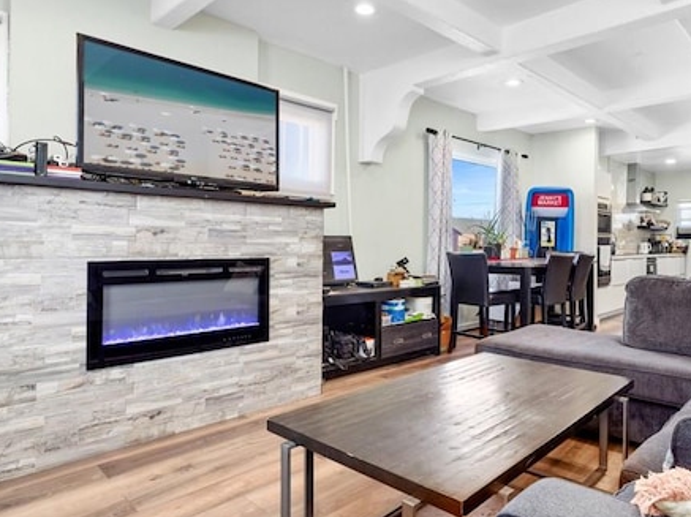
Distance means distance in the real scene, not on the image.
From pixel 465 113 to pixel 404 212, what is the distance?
163 cm

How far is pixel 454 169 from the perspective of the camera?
5.62 meters

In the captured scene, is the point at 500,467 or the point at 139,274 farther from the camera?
the point at 139,274

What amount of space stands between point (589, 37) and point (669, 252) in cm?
712

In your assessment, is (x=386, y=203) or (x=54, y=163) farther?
(x=386, y=203)

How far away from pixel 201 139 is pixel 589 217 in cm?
480

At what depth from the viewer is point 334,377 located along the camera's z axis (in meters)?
3.87

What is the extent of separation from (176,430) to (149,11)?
2.52 m

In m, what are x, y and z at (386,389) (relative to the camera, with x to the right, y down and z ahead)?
(0.18, 0.53, 2.01)

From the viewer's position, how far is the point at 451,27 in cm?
311

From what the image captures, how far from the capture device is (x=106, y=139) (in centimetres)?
284

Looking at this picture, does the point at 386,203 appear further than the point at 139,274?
Yes

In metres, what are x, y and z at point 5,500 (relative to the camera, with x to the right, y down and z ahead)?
(-1.37, 0.99, 2.26)

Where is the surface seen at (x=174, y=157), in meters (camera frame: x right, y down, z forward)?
(-0.99, -0.60, 3.08)

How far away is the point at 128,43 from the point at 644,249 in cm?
852

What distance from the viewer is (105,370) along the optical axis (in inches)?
106

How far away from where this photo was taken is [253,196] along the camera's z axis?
126 inches

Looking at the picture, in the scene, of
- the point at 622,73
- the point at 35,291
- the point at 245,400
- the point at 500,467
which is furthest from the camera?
the point at 622,73

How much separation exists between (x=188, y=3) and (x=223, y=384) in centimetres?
222

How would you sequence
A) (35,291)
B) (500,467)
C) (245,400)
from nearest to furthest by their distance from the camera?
(500,467)
(35,291)
(245,400)

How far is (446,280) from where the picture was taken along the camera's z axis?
5.22m

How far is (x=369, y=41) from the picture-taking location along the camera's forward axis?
3.80m

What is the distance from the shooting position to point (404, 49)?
3.93 metres
